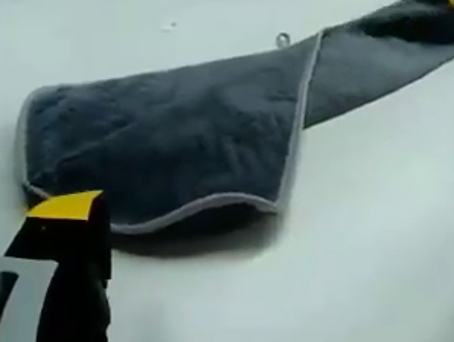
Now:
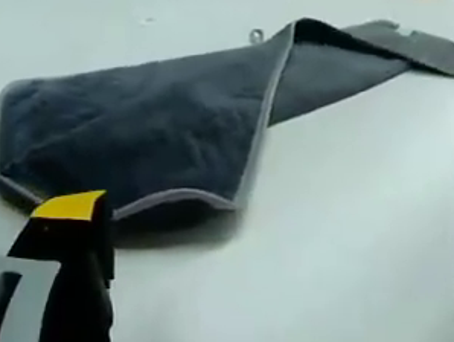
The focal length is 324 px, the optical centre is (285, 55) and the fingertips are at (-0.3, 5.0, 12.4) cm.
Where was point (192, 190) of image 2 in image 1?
[236, 195]
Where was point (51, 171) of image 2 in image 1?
[84, 180]
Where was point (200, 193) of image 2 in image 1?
[244, 196]
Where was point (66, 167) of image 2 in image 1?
[99, 175]
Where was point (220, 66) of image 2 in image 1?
[251, 70]
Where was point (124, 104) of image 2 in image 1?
[155, 110]
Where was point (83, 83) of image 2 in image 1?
[112, 89]
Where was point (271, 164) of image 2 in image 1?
[309, 167]
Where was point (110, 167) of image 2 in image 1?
[150, 174]
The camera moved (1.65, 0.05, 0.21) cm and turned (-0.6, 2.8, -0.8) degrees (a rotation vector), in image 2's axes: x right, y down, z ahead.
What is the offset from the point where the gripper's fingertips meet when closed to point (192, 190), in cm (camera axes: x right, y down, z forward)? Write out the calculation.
Match in image 1: (236, 195)
Lens distortion: too large to triangulate
Depth by eye ≈ 16.9 cm
Right of the camera ≈ -5.4 cm
Down from the camera ≈ 7.8 cm
Offset = (right, down, depth) - fingertips = (-5.4, 7.8, 16.9) - (-0.3, 5.0, 12.4) = (-5.1, 2.8, 4.5) cm
Between the fingers? no
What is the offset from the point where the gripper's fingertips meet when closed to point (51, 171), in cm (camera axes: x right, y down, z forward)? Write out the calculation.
Match in image 1: (84, 180)
Lens distortion: too large to triangulate
Depth by eye ≈ 17.3 cm
Right of the camera ≈ -16.6 cm
Down from the camera ≈ 8.2 cm
Offset = (right, down, depth) - fingertips = (-16.6, 8.2, 17.3) - (-0.3, 5.0, 12.4) = (-16.3, 3.2, 4.9) cm
Between the fingers? no
